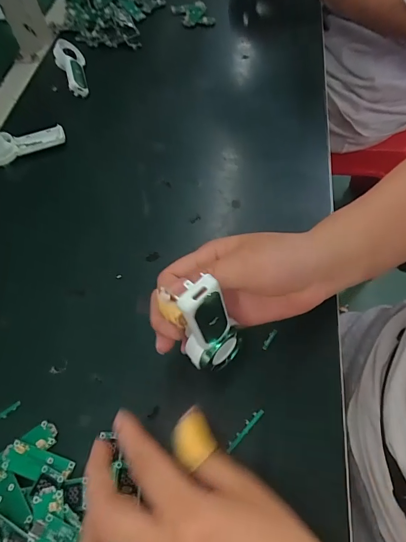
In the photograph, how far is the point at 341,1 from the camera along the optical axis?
1.844ft

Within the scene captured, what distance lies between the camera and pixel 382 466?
0.322 metres

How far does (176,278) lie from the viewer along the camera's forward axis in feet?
0.735

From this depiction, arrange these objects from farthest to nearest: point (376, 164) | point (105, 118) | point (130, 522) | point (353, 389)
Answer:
point (376, 164) > point (105, 118) > point (353, 389) > point (130, 522)

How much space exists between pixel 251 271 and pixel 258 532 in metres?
0.128

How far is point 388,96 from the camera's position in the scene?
62.5 cm

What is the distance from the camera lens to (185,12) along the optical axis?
0.554 meters

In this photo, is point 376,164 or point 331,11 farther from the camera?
point 376,164

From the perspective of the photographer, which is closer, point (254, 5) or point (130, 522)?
point (130, 522)

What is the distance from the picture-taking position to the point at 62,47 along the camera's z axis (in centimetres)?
47.9

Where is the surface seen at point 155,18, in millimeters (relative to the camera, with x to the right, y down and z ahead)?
(-73, -386, 560)

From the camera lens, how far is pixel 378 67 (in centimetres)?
60.8

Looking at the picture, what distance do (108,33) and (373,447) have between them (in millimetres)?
606

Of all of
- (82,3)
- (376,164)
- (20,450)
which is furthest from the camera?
(376,164)

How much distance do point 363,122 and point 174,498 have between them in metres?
0.702

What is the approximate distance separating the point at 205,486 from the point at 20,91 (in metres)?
0.529

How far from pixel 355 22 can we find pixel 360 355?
0.534 metres

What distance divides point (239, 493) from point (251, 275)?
115 mm

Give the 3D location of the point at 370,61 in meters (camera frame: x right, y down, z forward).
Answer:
(0.279, -0.349, 0.610)

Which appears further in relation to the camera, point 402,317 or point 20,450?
point 402,317

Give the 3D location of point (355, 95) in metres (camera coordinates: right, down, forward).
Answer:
(0.262, -0.301, 0.628)

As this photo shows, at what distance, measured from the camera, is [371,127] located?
0.690m

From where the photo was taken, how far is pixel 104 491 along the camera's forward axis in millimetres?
183
